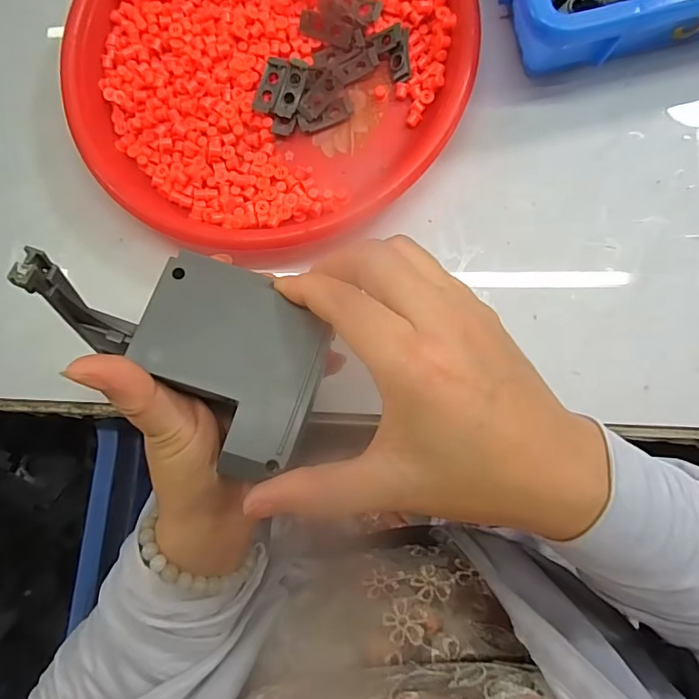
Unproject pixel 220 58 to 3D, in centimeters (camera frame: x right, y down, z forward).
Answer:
(-8.5, -19.2, 29.6)

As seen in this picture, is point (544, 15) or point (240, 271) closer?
point (240, 271)

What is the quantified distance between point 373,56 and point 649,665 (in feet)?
1.249

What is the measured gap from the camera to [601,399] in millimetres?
288

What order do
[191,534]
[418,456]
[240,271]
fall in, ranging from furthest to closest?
[191,534], [240,271], [418,456]

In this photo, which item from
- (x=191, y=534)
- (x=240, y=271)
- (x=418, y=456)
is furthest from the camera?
(x=191, y=534)

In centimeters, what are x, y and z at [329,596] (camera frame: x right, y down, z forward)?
(-1.3, 14.8, 31.0)

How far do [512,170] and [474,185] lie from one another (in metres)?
0.025

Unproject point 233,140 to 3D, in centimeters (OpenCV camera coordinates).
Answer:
(-7.6, -13.8, 30.0)

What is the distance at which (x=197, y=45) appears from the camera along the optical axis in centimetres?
29.5

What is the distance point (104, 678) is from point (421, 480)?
0.690ft

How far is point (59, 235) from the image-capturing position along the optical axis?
0.317 m

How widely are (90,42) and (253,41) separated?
0.365ft

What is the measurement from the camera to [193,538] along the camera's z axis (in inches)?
8.82

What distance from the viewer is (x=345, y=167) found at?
29.9 centimetres

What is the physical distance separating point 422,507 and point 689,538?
0.112 meters

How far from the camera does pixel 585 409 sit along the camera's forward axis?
11.42 inches

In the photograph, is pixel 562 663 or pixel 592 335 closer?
pixel 562 663

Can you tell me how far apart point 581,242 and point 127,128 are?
302mm

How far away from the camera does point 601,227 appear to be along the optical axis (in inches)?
11.50

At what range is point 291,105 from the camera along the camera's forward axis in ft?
0.964

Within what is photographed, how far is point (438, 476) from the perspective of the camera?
0.172 m
